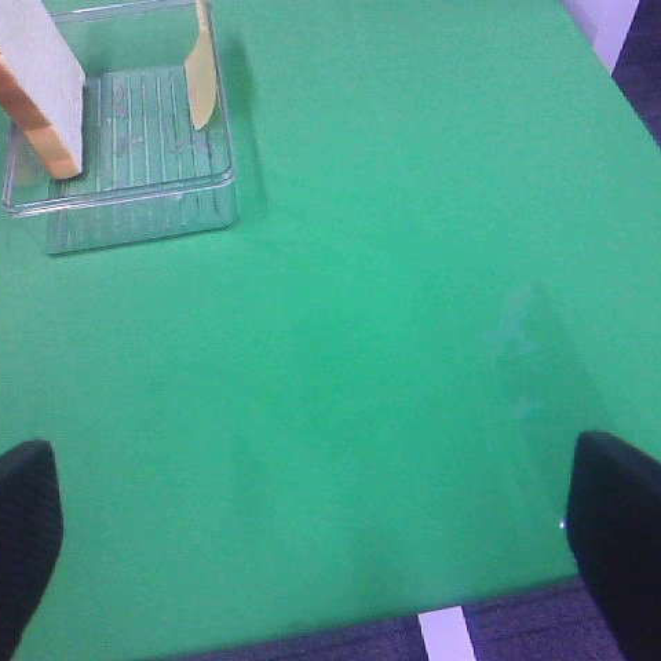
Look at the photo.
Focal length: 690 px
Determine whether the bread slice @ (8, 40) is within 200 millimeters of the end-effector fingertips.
no
